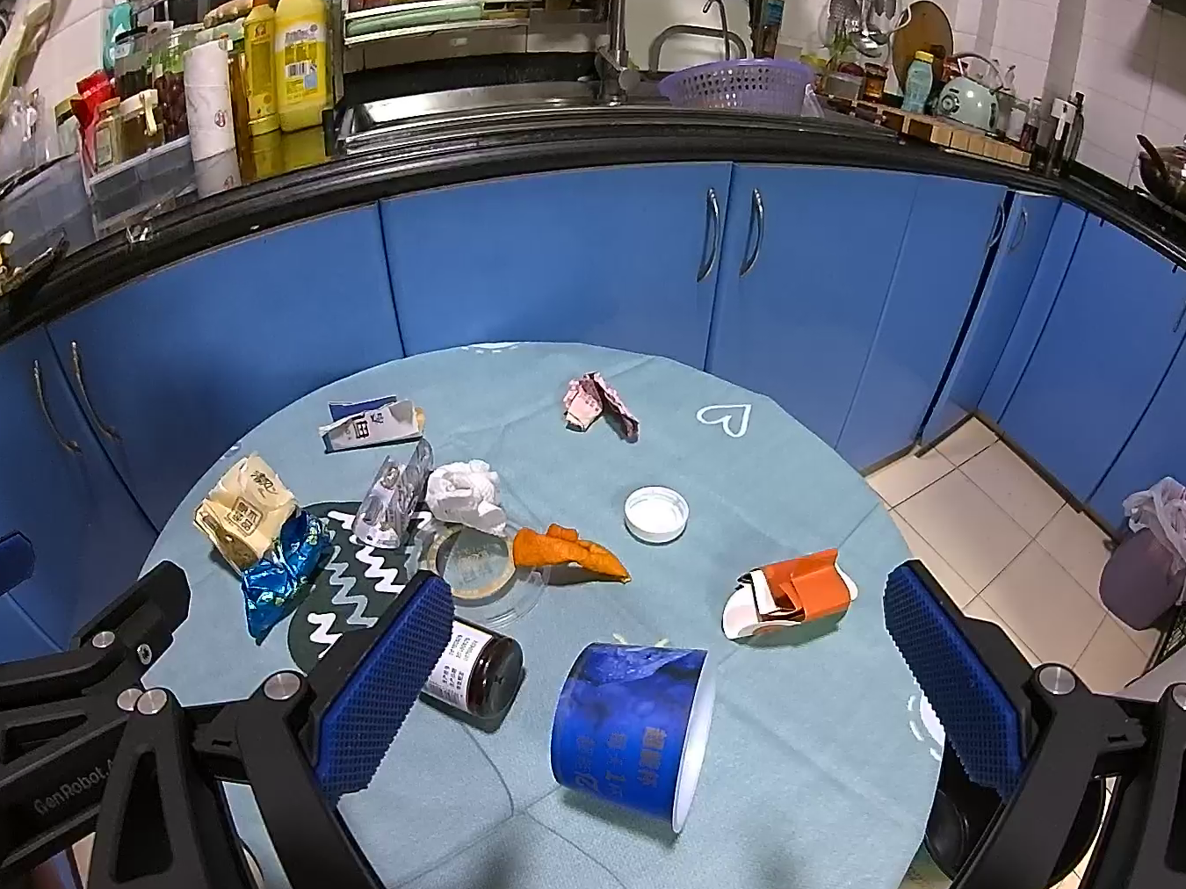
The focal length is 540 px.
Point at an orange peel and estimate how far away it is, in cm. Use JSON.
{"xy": [572, 554], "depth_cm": 29.4}
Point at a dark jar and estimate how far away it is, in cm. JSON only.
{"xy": [474, 676], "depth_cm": 21.1}
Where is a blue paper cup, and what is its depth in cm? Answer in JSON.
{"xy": [635, 733], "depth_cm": 17.2}
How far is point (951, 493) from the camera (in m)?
1.253
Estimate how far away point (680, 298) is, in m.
0.632
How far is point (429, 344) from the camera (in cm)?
49.8
